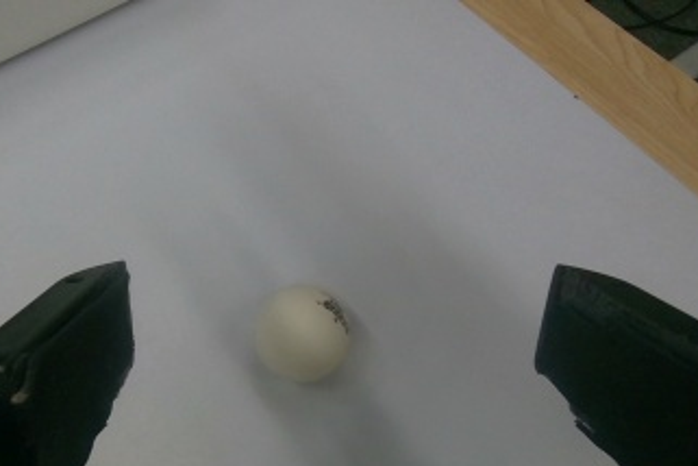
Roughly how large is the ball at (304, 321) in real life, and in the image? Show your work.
True size ≈ 3.8 cm
Edge pixels: (304, 286), (304, 382)
Size in pixels = 382 − 286 = 96 px
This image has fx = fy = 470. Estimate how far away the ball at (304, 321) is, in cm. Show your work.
Distance = focal length × true size / size in pixels = 470 × 3.8 / 96 = 18.6 cm
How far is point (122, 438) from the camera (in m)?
0.203
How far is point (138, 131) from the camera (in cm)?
26.0
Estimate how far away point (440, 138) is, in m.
0.267
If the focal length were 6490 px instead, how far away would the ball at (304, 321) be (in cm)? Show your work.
Distance = focal length × true size / size in pixels = 6490 × 3.8 / 96 = 256.9 cm
